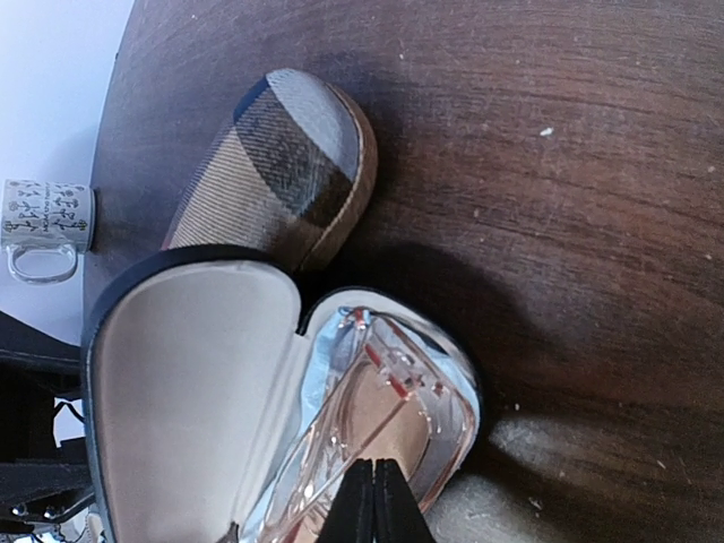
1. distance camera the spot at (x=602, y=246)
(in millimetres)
Looks like 79 millimetres.
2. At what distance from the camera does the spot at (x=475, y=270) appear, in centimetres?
The spot at (x=475, y=270) sits about 9.9 centimetres away.
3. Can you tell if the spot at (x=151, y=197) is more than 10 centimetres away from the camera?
yes
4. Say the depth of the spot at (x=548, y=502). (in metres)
Estimated at 0.084 metres.
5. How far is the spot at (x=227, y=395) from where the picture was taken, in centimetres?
Looks like 10.0 centimetres.
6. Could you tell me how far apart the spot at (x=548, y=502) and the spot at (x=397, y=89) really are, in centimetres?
roughly 13.1 centimetres
